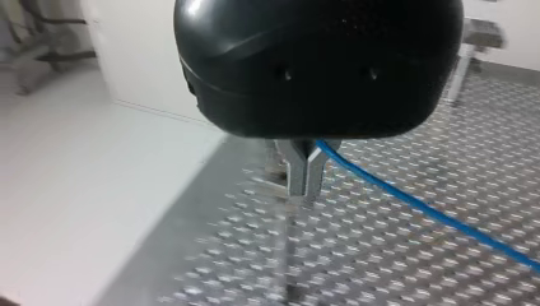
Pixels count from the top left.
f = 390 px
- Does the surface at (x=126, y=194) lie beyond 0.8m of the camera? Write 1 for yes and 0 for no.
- 1
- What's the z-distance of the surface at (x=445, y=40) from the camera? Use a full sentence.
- The surface at (x=445, y=40) lies at roughly 0.09m from the camera.
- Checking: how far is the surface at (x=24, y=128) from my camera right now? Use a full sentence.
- The surface at (x=24, y=128) is at a depth of 1.61m.
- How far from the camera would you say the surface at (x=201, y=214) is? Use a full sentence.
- The surface at (x=201, y=214) lies at roughly 0.37m from the camera.
